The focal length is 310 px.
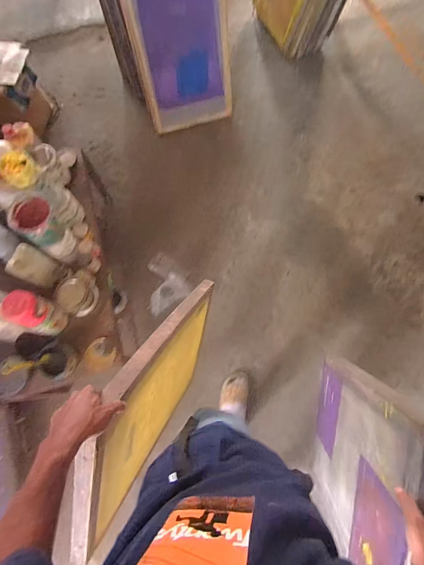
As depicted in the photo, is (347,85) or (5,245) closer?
(5,245)

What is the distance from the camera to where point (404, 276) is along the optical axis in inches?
60.13

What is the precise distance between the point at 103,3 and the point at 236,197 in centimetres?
115.5

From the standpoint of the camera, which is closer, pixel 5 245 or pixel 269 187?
pixel 5 245

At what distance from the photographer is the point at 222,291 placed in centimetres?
150.1

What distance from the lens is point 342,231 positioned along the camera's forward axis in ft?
5.189

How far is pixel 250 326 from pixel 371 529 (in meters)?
0.874

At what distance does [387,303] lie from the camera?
1.486m

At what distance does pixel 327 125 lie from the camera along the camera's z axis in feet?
5.631

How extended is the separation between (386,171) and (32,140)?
5.319ft

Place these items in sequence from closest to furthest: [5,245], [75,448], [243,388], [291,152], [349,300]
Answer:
[75,448] < [5,245] < [243,388] < [349,300] < [291,152]

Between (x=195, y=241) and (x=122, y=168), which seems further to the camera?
(x=122, y=168)

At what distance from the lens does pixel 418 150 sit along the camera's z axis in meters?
1.617

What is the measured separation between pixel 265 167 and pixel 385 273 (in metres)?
0.827

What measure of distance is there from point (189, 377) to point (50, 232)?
2.245 ft

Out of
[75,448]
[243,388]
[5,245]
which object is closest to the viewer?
[75,448]

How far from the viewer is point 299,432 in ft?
4.250

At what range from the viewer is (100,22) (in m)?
2.102

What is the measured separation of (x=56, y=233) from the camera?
1028mm

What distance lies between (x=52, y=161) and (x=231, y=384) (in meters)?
1.142

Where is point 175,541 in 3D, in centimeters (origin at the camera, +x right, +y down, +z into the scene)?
(-2.9, 20.7, 25.6)

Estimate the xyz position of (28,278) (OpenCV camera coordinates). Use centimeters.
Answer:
(-60.6, -1.3, 104.8)

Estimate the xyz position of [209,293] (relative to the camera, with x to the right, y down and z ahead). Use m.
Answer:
(-0.008, 0.037, 1.062)
